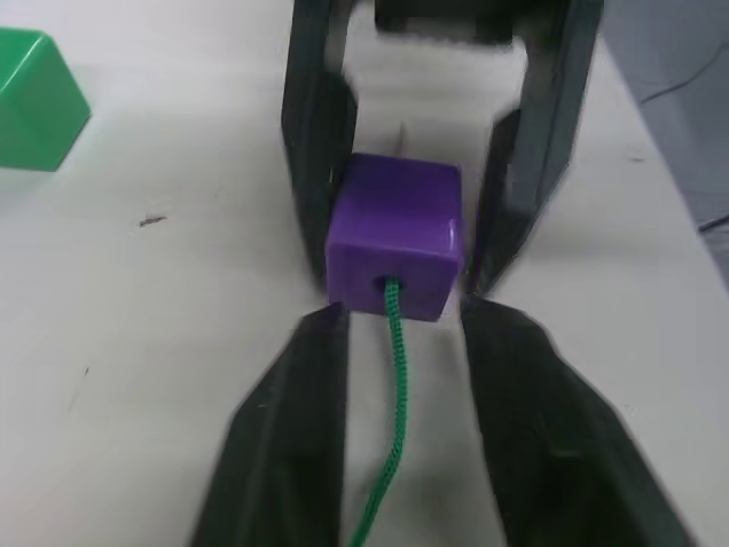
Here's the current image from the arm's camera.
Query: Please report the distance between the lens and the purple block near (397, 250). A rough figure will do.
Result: It's roughly 9 centimetres from the lens.
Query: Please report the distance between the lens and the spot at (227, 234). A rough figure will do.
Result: It's roughly 13 centimetres from the lens.
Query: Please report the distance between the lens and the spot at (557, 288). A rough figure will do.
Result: It's roughly 12 centimetres from the lens.
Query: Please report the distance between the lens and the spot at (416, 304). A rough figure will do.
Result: It's roughly 11 centimetres from the lens.
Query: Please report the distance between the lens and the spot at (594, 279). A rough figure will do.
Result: It's roughly 12 centimetres from the lens.
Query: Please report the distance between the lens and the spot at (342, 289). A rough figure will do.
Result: It's roughly 11 centimetres from the lens.
